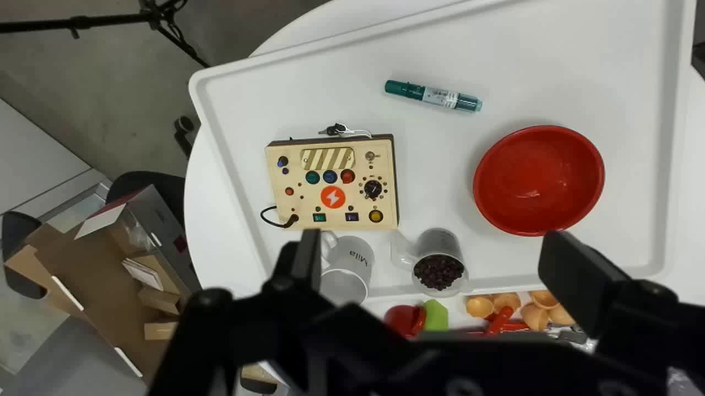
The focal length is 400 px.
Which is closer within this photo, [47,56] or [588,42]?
[588,42]

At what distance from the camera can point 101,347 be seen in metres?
1.100

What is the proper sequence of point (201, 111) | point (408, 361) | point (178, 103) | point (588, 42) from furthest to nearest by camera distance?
point (178, 103), point (201, 111), point (588, 42), point (408, 361)

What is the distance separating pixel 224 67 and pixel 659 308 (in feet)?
1.961

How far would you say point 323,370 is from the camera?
0.097 m

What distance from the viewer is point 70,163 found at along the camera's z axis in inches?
74.84

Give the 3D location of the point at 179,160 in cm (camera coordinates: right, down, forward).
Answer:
(-78.2, -17.4, 183.7)

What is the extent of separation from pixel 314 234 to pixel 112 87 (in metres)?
1.955

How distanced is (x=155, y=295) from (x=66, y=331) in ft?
0.981

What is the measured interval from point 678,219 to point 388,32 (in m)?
0.499

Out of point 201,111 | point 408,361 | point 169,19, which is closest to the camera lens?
point 408,361

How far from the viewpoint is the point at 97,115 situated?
1824 millimetres

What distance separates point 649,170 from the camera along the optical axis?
0.569m

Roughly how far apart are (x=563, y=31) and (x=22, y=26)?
3.268ft

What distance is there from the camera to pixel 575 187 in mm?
574

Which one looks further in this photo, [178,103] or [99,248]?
[178,103]

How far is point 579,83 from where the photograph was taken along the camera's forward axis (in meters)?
0.532

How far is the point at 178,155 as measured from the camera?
71.86 inches

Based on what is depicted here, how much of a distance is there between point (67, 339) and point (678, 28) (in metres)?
1.436

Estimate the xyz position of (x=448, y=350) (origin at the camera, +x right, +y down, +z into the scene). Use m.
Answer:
(0.022, 0.034, 0.090)

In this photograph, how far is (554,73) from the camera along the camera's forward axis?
20.93 inches

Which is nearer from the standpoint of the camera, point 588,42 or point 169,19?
point 588,42

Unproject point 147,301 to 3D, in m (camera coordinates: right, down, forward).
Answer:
(-0.533, 0.271, 1.058)
